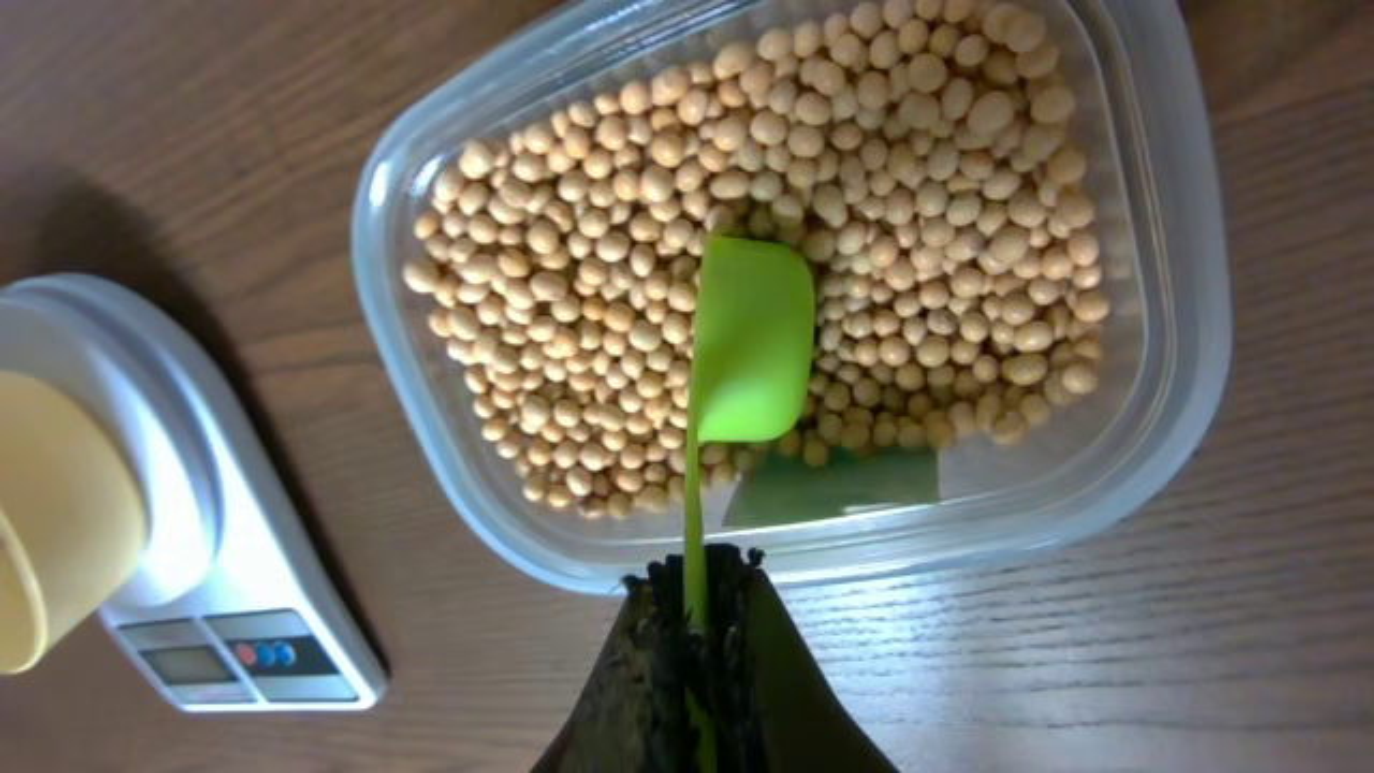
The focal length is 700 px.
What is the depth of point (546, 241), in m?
0.154
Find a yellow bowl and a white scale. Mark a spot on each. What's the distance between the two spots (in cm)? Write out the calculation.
Yellow bowl: pixel (74, 516), depth ≈ 24.6 cm
White scale: pixel (226, 619), depth ≈ 31.5 cm
Offset in the image plane ≈ 6.1 cm
Depth offset = 31.5 − 24.6 = 6.9 cm
Total distance = √(offset in the image plane² + depth offset²) = √(6.1² + 6.9²) = 9.2 cm
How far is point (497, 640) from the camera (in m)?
0.290
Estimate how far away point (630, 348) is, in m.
0.162
